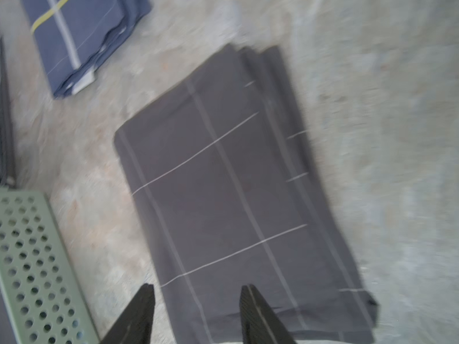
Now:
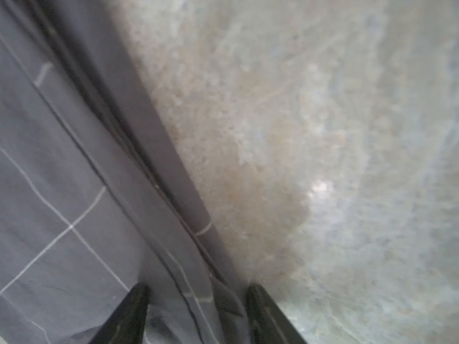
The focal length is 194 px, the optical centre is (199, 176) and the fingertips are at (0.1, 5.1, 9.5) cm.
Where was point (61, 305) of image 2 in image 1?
[229, 291]
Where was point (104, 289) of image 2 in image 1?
[269, 285]
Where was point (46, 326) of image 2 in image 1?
[207, 305]
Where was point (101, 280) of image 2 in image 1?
[270, 278]
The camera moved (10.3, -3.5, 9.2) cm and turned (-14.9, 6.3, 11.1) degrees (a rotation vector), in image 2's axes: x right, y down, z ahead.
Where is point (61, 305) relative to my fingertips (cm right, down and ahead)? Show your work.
Same point in image 1: (229, 291)
Lens distortion: small
With the camera's turn undone = (229, 291) rotated by (14.9, -6.3, -11.1) degrees = (220, 225)
Disparity in x = 220 - 61 = 159 px
Pixels from centre = 220 - 199 = 21 px
Depth = (focal length * move right - pixels from centre * move ahead) / disparity = (194 * 10.3 - 21 * 9.2) / 159 = (1998.2 - 193.2) / 159 = 1805 / 159 = 11.4 cm
Right of the camera ≈ -8.1 cm
Down from the camera ≈ 7.1 cm
From the fingertips = (right, down, depth) - fingertips = (-8.1, 7.1, 11.4) - (0.1, 5.1, 9.5) = (-8.2, 2.0, 1.9) cm
Would the fingertips close on that exact spot? no
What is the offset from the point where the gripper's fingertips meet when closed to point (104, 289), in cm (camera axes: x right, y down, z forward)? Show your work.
Same point in image 1: (269, 285)
Lens distortion: small
With the camera's turn undone = (269, 285) rotated by (14.9, -6.3, -11.1) degrees = (253, 213)
Disparity in x = 253 - 104 = 149 px
Pixels from centre = 253 - 199 = 54 px
Depth = (focal length * move right - pixels from centre * move ahead) / disparity = (194 * 10.3 - 54 * 9.2) / 149 = (1998.2 - 496.8) / 149 = 1501.4 / 149 = 10.1 cm
Right of the camera ≈ -4.9 cm
Down from the camera ≈ 5.5 cm
From the fingertips = (right, down, depth) - fingertips = (-4.9, 5.5, 10.1) - (0.1, 5.1, 9.5) = (-5.0, 0.4, 0.6) cm
Would the fingertips close on that exact spot? maybe
